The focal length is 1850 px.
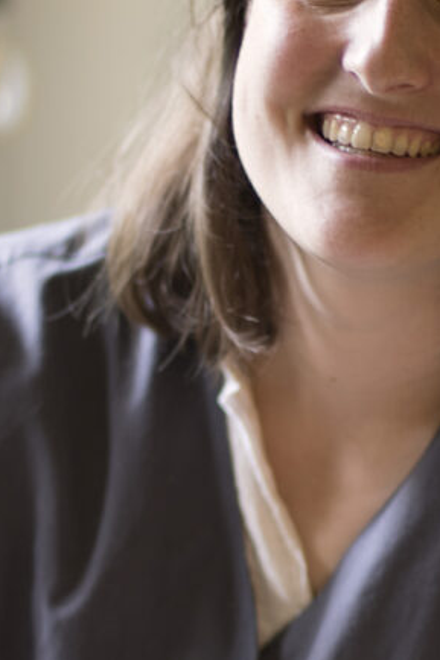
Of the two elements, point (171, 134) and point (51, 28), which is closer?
point (171, 134)

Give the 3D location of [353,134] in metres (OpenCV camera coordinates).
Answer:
(0.08, -0.12, 1.17)

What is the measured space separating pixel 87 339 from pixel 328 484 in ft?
0.66

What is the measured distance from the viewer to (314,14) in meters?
1.19

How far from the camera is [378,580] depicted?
3.91 feet

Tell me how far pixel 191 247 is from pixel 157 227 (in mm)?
32

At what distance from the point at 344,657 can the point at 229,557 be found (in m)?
0.11

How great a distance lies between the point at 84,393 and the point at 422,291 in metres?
0.25

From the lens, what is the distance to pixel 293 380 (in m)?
1.32

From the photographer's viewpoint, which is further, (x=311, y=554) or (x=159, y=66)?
(x=159, y=66)

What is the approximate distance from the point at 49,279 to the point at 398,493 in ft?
1.03

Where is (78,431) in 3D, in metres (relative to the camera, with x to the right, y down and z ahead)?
(-0.10, 0.07, 1.30)

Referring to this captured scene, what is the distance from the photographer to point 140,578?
4.08ft

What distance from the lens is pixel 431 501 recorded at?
3.96ft

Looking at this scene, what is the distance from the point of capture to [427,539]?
47.1 inches

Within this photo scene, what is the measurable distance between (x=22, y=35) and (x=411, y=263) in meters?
1.48

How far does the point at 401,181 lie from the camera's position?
3.79 feet

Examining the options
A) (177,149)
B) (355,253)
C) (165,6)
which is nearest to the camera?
(355,253)

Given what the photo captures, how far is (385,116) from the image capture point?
3.80 feet

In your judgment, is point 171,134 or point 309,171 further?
point 171,134

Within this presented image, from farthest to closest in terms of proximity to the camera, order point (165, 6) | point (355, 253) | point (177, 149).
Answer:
point (165, 6) → point (177, 149) → point (355, 253)

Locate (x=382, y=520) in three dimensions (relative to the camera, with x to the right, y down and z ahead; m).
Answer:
(0.11, 0.13, 1.22)

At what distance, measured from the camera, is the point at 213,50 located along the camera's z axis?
1.34 meters
